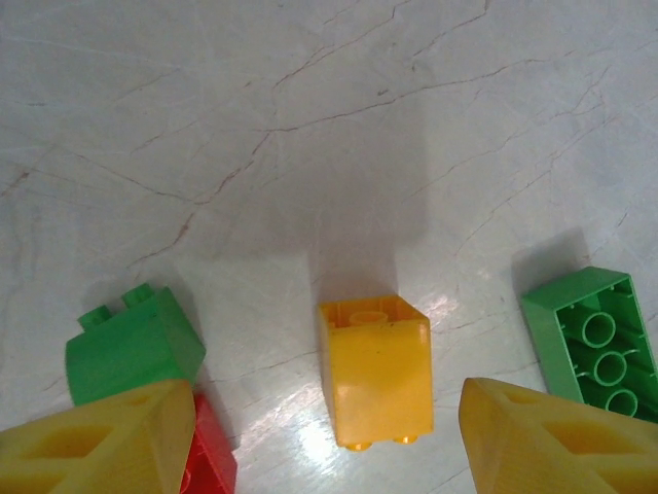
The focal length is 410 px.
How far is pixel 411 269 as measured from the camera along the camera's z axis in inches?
6.04

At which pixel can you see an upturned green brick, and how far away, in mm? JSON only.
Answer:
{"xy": [590, 340], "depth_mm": 146}

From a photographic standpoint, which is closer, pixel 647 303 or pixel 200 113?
pixel 200 113

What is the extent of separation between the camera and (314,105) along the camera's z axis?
14.2 centimetres

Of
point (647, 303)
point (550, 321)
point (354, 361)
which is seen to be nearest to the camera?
point (354, 361)

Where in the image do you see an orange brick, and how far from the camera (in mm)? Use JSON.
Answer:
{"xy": [376, 372], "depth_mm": 122}

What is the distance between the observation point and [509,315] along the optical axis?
161 millimetres

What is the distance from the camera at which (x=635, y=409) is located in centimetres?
14.8

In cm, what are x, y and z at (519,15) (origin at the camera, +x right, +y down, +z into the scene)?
(7.2, -8.6, 14.7)

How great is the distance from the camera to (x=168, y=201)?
13.9 cm

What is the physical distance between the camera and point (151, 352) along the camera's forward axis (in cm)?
11.7

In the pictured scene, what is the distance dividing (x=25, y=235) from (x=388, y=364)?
0.418 ft

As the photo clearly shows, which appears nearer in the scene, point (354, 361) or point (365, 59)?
point (354, 361)

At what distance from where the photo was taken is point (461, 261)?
0.510 feet

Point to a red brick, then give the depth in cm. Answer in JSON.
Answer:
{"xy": [210, 466], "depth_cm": 13.0}

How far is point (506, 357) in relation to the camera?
0.534 ft

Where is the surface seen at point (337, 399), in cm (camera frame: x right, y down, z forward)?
(0.4, 4.6, 12.2)

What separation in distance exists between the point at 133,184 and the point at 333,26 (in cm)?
8.8

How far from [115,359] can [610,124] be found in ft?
0.641

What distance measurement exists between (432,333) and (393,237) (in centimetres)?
4.2
